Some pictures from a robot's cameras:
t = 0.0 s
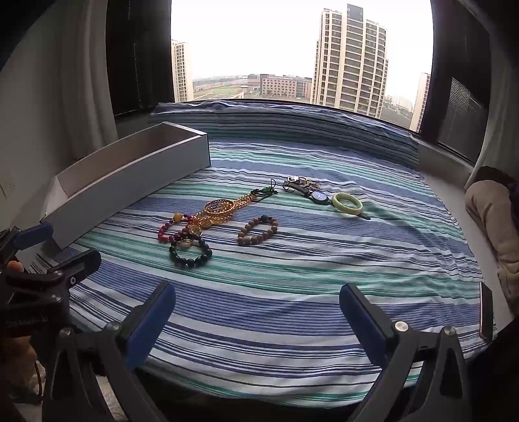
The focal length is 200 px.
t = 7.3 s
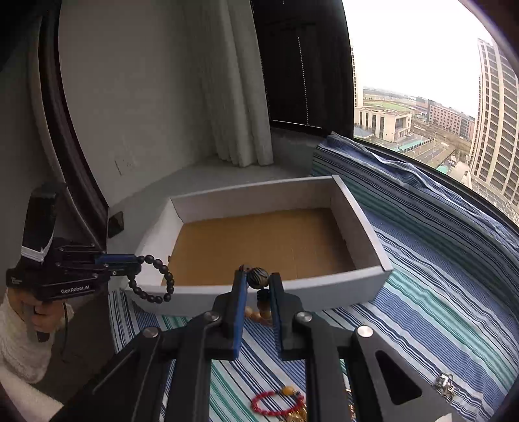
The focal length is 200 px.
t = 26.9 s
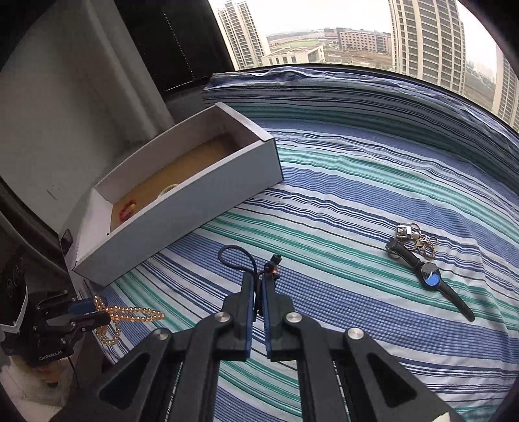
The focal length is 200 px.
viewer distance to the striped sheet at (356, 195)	308 millimetres
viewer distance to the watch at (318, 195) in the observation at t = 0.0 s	429 millimetres
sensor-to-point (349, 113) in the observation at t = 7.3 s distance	557 millimetres
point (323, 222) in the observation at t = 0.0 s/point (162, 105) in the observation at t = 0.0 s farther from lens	point (162, 105) in the observation at t = 0.0 s
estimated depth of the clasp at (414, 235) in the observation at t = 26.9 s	236 millimetres
